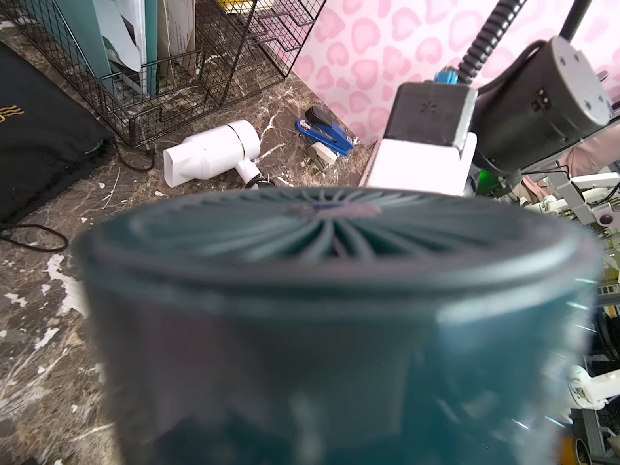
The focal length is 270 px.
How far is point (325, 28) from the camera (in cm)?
65.3
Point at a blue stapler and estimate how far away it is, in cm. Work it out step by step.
Pixel: (315, 127)
Edge pixels: (305, 118), (352, 148)
Size in the image = sqrt((352 - 305)^2 + (148 - 118)^2) = 56 px
Real size: about 13.5 cm
Depth = focal length * real size / size in the image = 270 * 13.5 / 56 = 65.1 cm
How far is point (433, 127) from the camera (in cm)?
10.0
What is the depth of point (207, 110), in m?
0.506
